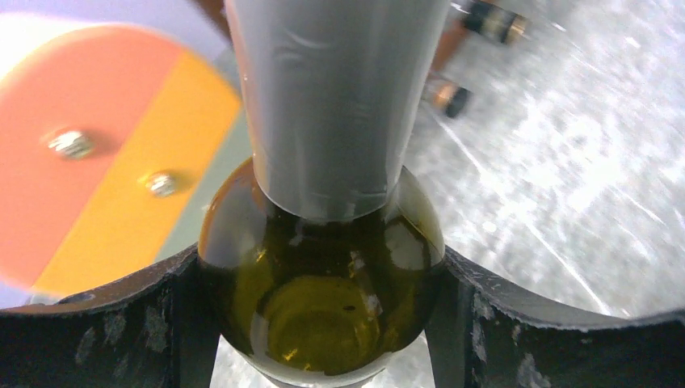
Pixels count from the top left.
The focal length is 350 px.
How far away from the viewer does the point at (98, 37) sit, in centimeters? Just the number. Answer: 23.8
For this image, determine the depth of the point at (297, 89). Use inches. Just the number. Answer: 2.4
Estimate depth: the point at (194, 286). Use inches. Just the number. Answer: 4.0
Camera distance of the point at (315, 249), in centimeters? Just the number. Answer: 8.7
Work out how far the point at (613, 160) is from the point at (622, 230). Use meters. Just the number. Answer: 0.062
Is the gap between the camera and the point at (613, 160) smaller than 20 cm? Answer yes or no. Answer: no
